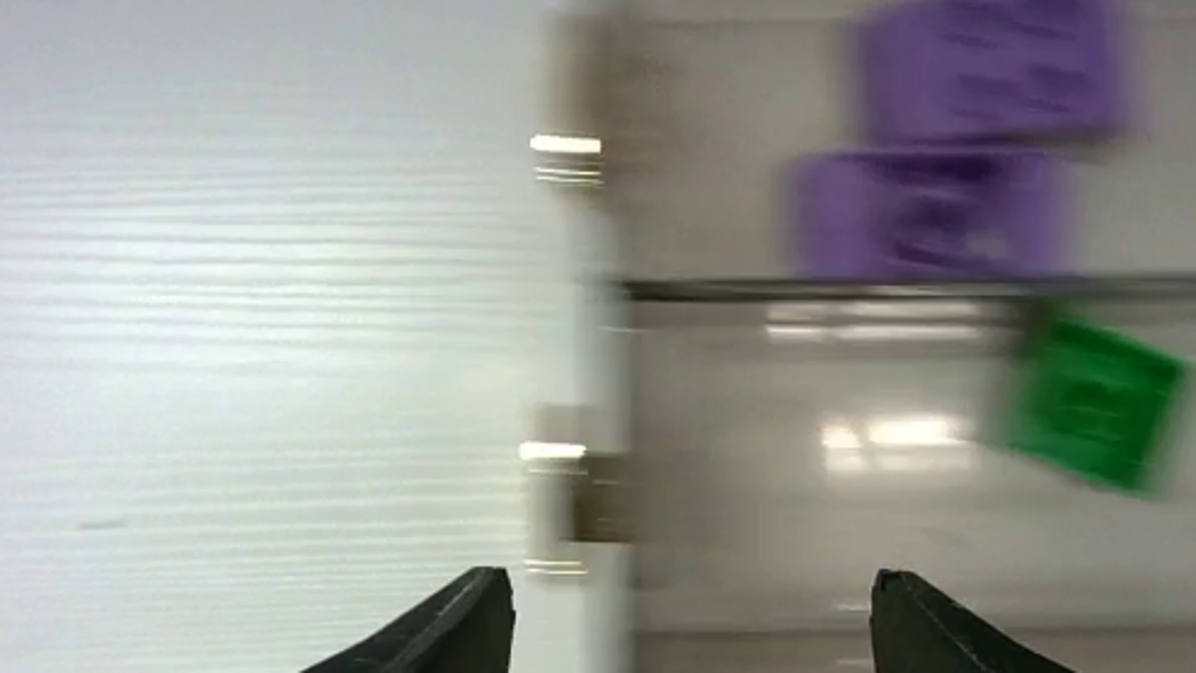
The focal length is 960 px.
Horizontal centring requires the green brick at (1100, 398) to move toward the left.
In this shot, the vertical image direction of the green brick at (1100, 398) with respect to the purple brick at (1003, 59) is down.
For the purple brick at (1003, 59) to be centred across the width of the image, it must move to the left.
